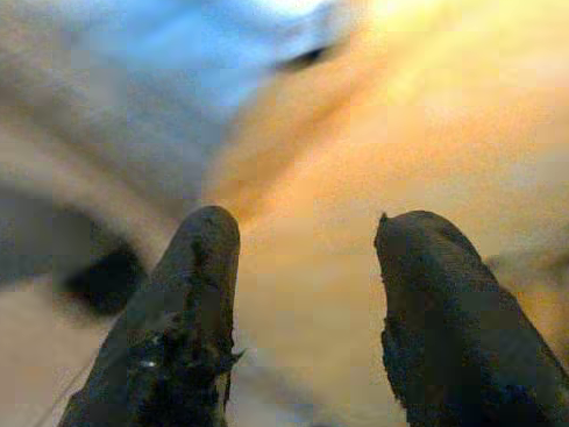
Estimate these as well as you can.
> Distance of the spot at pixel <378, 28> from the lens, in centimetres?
It's roughly 18.7 centimetres from the lens.
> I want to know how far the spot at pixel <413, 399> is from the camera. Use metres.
0.080 metres, roughly.
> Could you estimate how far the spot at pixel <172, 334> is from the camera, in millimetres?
That's 62 millimetres.
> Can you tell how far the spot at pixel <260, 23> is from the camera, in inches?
I'd say 8.5 inches.
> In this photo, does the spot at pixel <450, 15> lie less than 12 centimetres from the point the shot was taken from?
no
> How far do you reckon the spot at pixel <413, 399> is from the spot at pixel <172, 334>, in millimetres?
43 millimetres or so.
